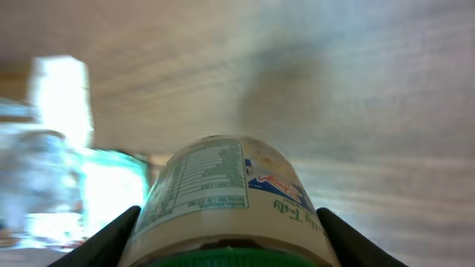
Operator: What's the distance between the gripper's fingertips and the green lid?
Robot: 3.9cm
